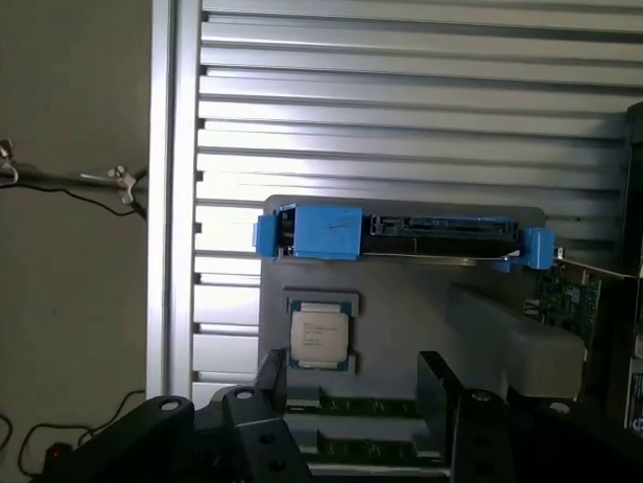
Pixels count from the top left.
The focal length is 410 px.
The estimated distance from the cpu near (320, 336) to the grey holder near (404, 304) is 6.9 cm.
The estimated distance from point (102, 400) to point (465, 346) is 118.1 cm.
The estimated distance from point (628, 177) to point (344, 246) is 26.5 cm.
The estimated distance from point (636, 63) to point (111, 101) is 116.5 cm.
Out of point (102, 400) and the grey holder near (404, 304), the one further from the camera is point (102, 400).
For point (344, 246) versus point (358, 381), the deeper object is point (358, 381).
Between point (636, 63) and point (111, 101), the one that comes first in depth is point (636, 63).
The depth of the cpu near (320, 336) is 30.1 cm.
